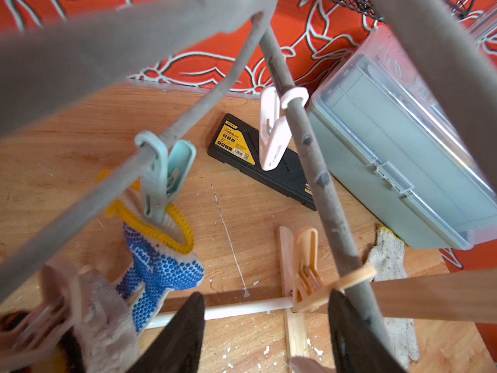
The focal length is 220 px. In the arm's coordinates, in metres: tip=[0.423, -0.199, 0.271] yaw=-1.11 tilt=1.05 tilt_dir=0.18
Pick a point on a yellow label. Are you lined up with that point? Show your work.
Yellow label: pixel (231, 141)
Where the gripper would land if it went straight down: (185, 308)
Error right in the image ≈ 0.035 m
Error up in the image ≈ 0.248 m
Image right, in the arm's axes = (cos(yaw), sin(yaw)) = (cos(-1.11), sin(-1.11)) = (0.445, -0.896)
Image up, in the arm's axes = (-sin(yaw), cos(yaw)) = (0.896, 0.445)
Move = error right * image right + error up * image up = 0.035 * (0.445, -0.896) + 0.248 * (0.896, 0.445) = (0.238, 0.079) m
Target = tip + move = (0.423, -0.199) + (0.238, 0.079) = (0.661, -0.120) m
Distance to move = sqrt(0.238^2 + 0.079^2) = 0.251 m
Lined up (within 0.02 m)? 0.251 >= 0.02, so no
